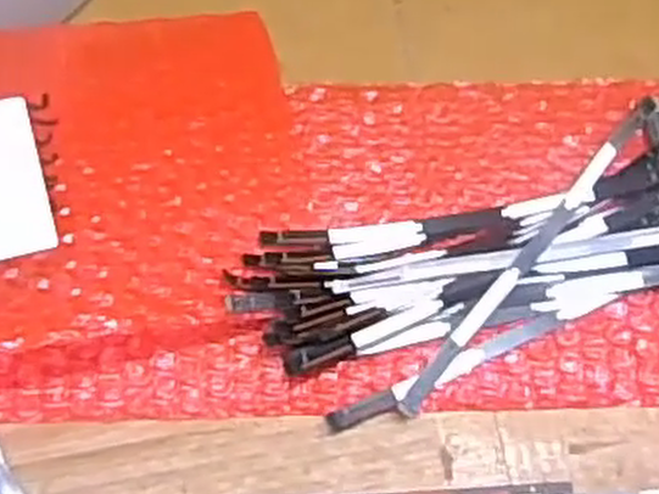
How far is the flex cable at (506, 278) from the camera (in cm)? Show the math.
Opposite edges: (654, 105), (331, 432)
Physical size ≈ 18.4 cm
Apparent size = √((654 - 331)² + (432 - 105)²) = 460 px
Focal length ≈ 950 px
Depth = focal length × physical size / apparent size = 950 × 18.4 / 460 = 38.0 cm
